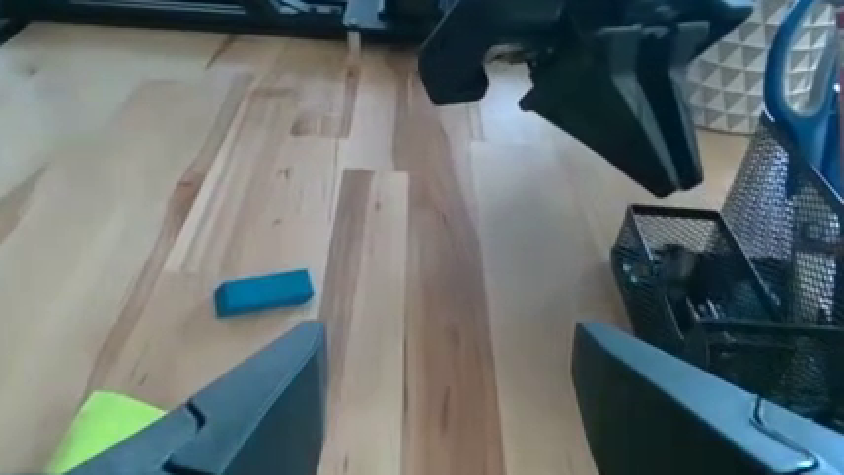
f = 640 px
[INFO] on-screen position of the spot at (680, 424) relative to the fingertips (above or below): Below.
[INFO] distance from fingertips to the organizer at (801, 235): 23.8 cm.
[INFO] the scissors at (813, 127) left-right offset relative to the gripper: Right by 17.2 cm.
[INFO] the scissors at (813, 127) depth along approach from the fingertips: 18.5 cm.
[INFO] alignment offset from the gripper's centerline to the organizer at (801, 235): Right by 16.5 cm / down by 4.1 cm.
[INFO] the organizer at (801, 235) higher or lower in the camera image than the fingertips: Higher.
